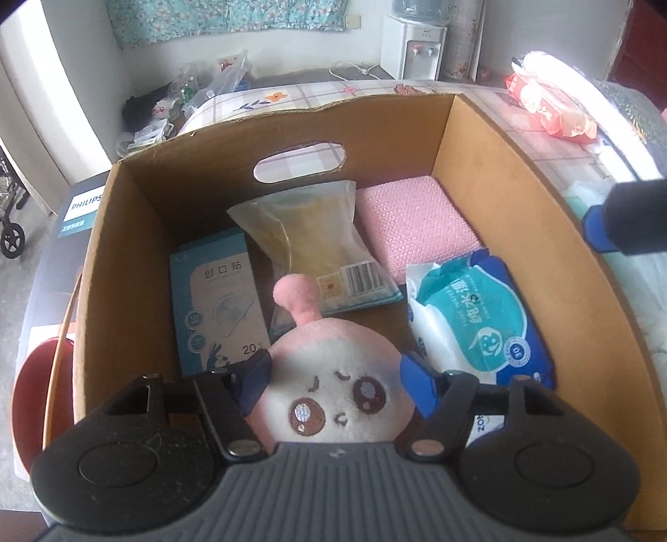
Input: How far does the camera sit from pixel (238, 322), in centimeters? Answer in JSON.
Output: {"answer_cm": 20.9}
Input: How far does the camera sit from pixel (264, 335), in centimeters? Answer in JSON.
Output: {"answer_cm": 20.5}
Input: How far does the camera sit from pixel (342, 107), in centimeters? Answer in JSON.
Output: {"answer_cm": 20.4}
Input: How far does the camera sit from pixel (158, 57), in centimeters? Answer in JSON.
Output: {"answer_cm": 107.9}
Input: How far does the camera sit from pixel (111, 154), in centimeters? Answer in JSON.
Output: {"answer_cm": 101.1}
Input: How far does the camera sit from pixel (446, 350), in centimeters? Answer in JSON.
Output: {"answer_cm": 17.6}
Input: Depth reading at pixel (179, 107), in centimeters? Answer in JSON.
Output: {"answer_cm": 116.3}
